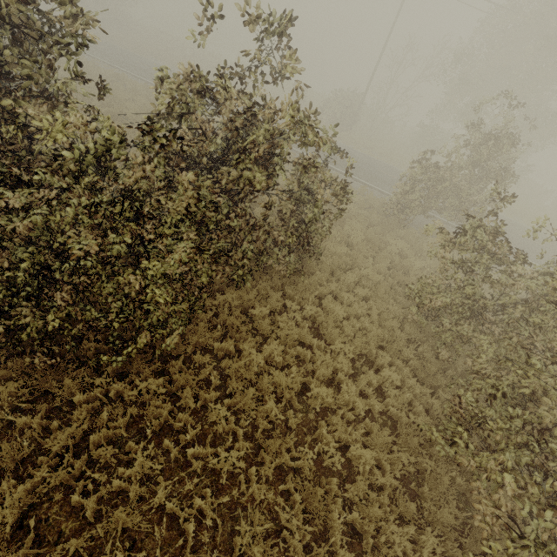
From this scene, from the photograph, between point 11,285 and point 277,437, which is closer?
point 11,285

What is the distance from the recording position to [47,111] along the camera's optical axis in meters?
4.84

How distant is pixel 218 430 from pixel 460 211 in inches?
579

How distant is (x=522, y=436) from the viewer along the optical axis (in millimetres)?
4504

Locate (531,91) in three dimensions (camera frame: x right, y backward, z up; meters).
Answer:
(16.77, -18.47, 12.38)

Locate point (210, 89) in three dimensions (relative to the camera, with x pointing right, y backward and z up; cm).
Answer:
(-116, -474, 322)

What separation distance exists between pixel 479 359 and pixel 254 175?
6.08 meters

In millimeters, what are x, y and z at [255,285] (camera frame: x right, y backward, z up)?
(-696, -8406, -223)

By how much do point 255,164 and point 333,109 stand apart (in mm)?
26218

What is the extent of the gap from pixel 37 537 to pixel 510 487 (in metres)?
6.64

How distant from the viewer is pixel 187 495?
14.6 ft

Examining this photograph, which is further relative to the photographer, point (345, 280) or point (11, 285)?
point (345, 280)

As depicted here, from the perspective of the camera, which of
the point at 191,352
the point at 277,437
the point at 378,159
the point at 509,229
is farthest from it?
the point at 378,159

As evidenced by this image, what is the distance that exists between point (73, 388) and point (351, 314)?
22.8 feet

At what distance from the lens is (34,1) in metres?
4.27

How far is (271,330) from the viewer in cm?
741

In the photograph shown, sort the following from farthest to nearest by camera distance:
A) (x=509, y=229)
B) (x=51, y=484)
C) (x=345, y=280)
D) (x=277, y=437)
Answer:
(x=509, y=229)
(x=345, y=280)
(x=277, y=437)
(x=51, y=484)

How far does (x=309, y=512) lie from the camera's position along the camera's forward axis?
4723 mm

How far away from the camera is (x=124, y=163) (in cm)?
411

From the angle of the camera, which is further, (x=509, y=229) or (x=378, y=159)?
(x=378, y=159)

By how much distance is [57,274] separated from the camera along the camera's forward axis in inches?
159

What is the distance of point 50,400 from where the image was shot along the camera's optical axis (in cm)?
491
